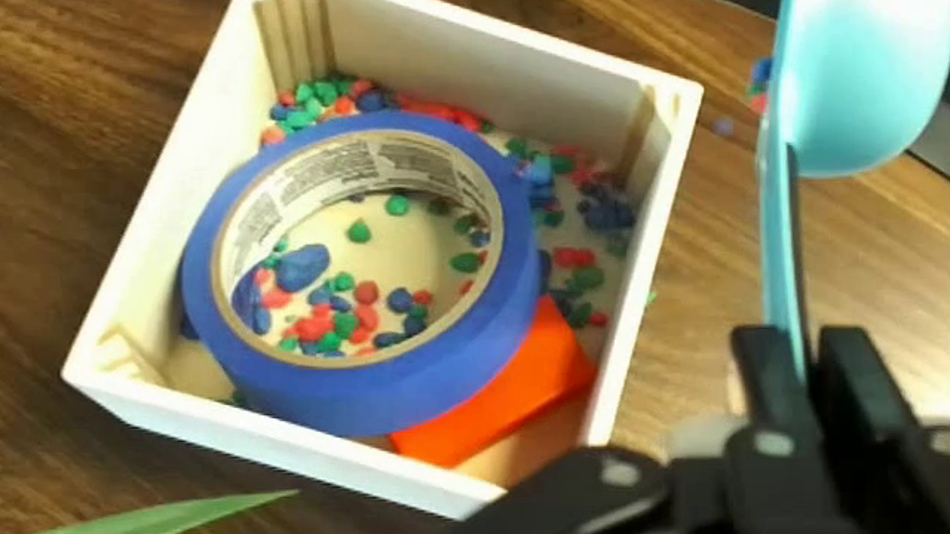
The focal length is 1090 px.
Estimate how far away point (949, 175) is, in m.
0.386
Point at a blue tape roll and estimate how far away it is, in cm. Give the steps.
Position in the image: (389, 389)
Endpoints: (202, 342), (528, 208)
Size in the image = √((528 - 202)² + (342 - 208)²) = 352 px
True size ≈ 9.3 cm
Distance from the camera = focal length · true size / size in the image = 1090 · 9.3 / 352 = 28.8 cm
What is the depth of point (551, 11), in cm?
38.2
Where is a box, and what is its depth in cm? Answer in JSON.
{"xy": [316, 18], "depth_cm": 31.8}
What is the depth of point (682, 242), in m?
0.363
